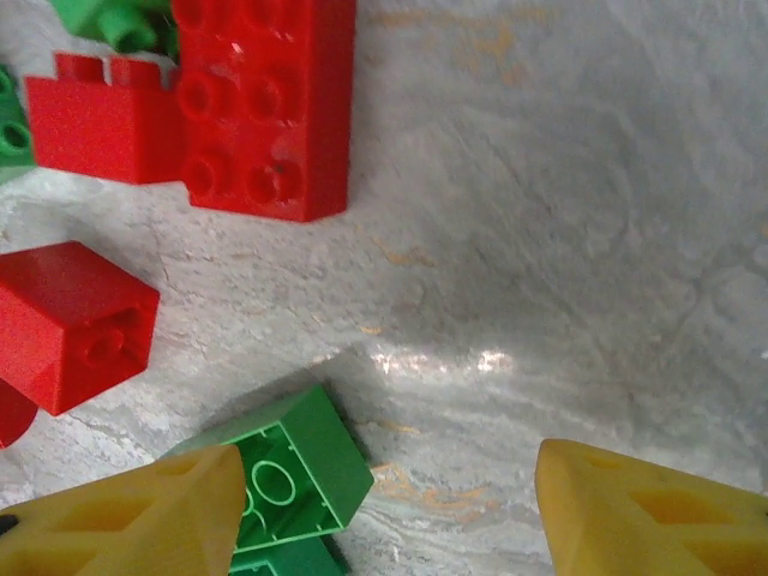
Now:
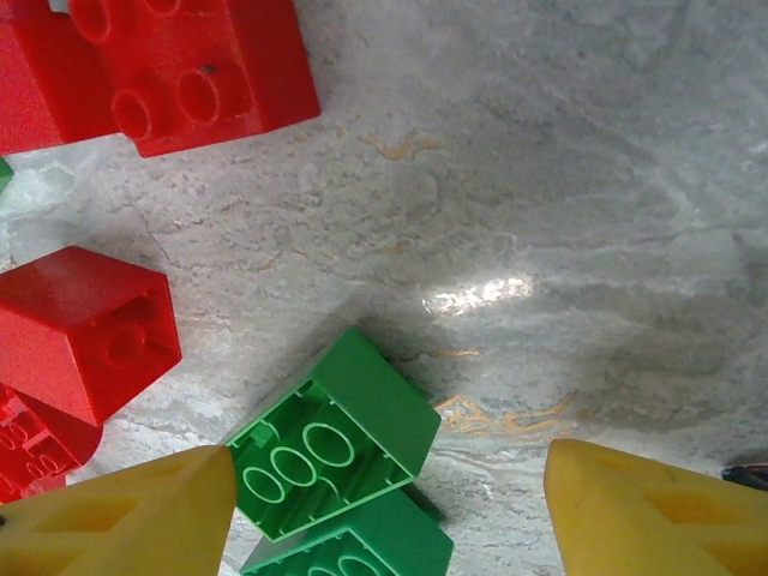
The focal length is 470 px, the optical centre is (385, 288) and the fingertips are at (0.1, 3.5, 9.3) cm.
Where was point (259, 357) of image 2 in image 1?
[223, 387]
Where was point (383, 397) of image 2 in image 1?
[332, 452]
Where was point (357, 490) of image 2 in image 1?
[284, 529]
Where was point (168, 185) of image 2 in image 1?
[192, 221]
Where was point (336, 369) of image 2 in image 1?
[299, 416]
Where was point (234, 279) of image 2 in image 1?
[224, 314]
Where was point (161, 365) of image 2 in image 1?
[126, 371]
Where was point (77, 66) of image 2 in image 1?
[167, 129]
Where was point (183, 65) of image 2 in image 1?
[256, 157]
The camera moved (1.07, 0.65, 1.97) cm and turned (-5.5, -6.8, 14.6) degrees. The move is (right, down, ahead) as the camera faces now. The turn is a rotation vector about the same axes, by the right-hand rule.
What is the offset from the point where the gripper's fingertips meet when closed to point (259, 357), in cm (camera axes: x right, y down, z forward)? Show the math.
In image 1: (223, 387)
Lens distortion: small
Corrected for the turn = (223, 387) rotated by (5.5, 6.8, -14.6) degrees = (308, 368)
Disparity in x = 308 - 259 = 49 px
Pixels from centre = 308 - 385 = -77 px
Depth = (focal length * move right - pixels from centre * move ahead) / disparity = (470 * 1.07 - (-77) * 1.97) / 49 = (502.9 - (-151.69)) / 49 = 654.59 / 49 = 13.4 cm
Right of the camera = (x - centre x) * depth / focal length = (259 - 385) * 13.4 / 470 = -3.6 cm
Down from the camera = (y - centre y) * depth / focal length = (357 - 288) * 13.4 / 470 = 2.0 cm
From the fingertips = (right, down, depth) - fingertips = (-3.6, 2.0, 13.4) - (0.1, 3.5, 9.3) = (-3.7, -1.5, 4.1) cm
Between the fingers? no
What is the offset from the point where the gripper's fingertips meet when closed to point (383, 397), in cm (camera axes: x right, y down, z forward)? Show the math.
In image 1: (332, 452)
Lens distortion: small
Corrected for the turn = (332, 452) rotated by (5.5, 6.8, -14.6) degrees = (424, 404)
Disparity in x = 424 - 383 = 41 px
Pixels from centre = 424 - 385 = 39 px
Depth = (focal length * move right - pixels from centre * move ahead) / disparity = (470 * 1.07 - 39 * 1.97) / 41 = (502.9 - 76.83) / 41 = 426.07 / 41 = 10.4 cm
Right of the camera = (x - centre x) * depth / focal length = (383 - 385) * 10.4 / 470 = 0.0 cm
Down from the camera = (y - centre y) * depth / focal length = (397 - 288) * 10.4 / 470 = 2.4 cm
From the fingertips = (right, down, depth) - fingertips = (0.0, 2.4, 10.4) - (0.1, 3.5, 9.3) = (-0.1, -1.1, 1.1) cm
Between the fingers? maybe
